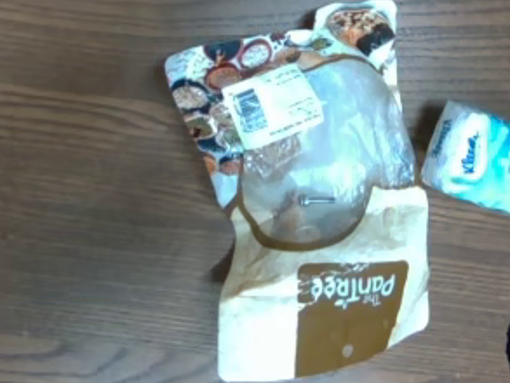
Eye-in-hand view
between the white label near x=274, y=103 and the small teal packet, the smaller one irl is the white label.
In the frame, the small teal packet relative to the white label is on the right.
